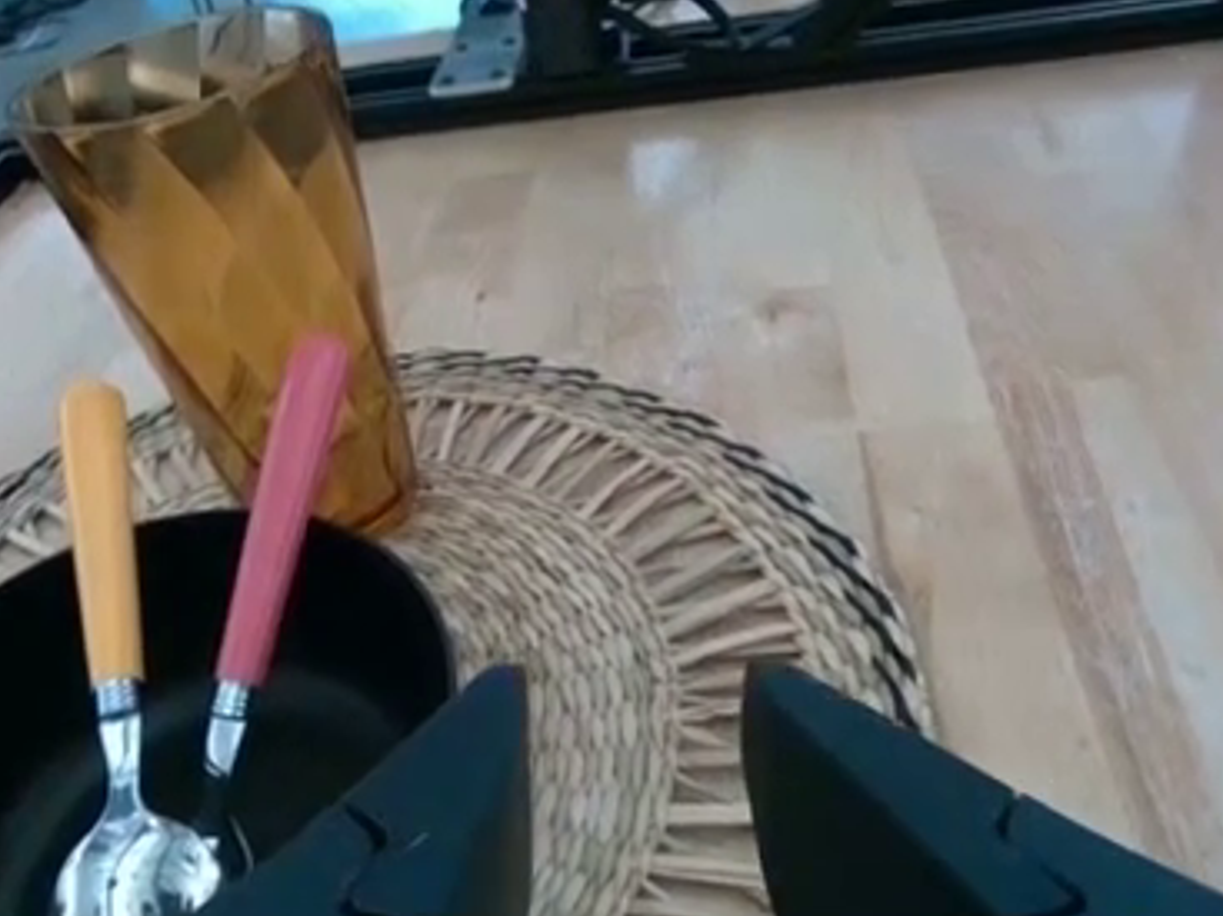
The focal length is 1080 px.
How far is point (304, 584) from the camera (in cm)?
29.7
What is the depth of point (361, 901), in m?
0.062
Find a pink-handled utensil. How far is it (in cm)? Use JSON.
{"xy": [308, 404], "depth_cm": 29.2}
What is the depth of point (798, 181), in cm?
52.2
